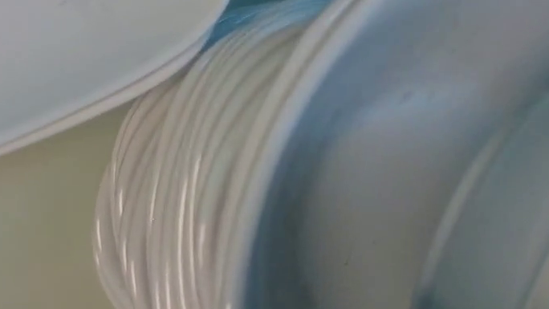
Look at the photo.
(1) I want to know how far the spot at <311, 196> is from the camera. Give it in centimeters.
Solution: The spot at <311, 196> appears at a camera distance of 16.5 centimeters.
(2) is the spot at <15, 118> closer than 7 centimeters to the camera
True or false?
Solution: False
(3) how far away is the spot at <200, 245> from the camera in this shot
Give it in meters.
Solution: The spot at <200, 245> sits 0.159 meters from the camera.
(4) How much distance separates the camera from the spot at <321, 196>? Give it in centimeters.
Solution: From the viewpoint of this photo, the spot at <321, 196> is 16.7 centimeters away.
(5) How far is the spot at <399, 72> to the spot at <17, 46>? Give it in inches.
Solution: Between the spot at <399, 72> and the spot at <17, 46>, the distance is 3.8 inches.
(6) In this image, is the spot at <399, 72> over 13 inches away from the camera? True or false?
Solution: False
